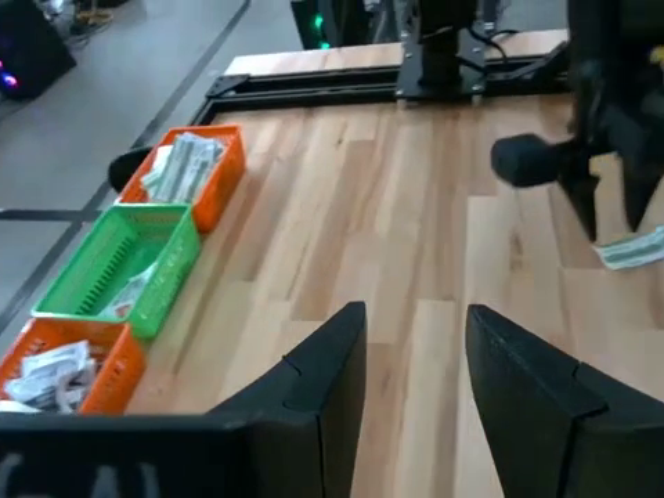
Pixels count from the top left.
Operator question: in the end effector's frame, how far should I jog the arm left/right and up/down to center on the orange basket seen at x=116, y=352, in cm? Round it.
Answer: left 24 cm; down 16 cm
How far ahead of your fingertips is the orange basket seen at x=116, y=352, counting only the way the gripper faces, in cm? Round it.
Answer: roughly 24 cm
